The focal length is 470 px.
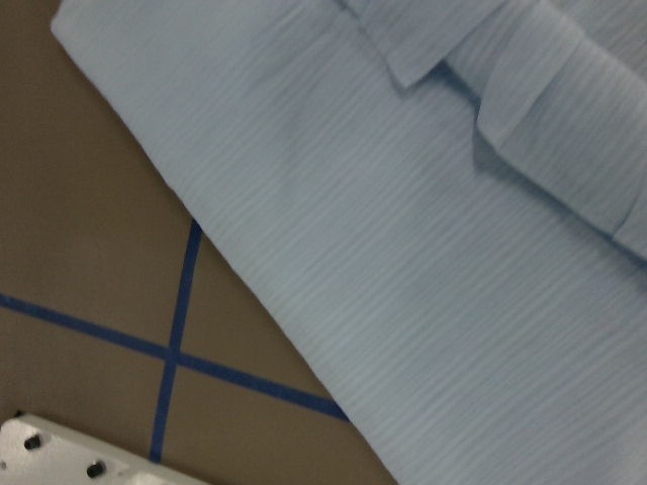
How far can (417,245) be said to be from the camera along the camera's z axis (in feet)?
0.96

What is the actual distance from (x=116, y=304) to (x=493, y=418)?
27.2 centimetres

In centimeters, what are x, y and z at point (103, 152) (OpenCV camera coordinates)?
(-16.7, -6.7, 35.3)

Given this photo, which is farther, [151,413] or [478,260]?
[151,413]

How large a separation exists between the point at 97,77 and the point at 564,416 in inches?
15.17

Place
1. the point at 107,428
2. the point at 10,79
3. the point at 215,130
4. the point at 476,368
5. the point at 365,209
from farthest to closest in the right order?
the point at 10,79
the point at 107,428
the point at 215,130
the point at 365,209
the point at 476,368

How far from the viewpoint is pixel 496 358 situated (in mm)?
275

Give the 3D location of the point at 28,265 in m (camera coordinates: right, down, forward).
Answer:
(-0.236, 0.019, 0.373)

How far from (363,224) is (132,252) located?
17.4 centimetres

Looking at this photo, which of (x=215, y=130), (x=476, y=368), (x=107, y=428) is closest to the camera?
(x=476, y=368)

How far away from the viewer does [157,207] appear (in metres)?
0.34

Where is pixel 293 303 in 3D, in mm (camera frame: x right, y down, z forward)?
(-21, 42, 314)

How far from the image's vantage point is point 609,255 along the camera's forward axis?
26.2cm

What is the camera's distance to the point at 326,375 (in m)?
0.30

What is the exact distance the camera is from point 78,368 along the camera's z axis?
0.36 m

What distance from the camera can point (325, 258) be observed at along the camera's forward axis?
309mm

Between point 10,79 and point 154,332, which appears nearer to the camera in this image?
point 154,332

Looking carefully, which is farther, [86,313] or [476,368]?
[86,313]

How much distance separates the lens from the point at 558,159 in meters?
0.26

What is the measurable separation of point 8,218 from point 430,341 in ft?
1.13

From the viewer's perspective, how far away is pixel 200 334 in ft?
1.08

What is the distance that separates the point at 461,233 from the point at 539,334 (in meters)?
0.07

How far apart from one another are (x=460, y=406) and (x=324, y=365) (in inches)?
3.41
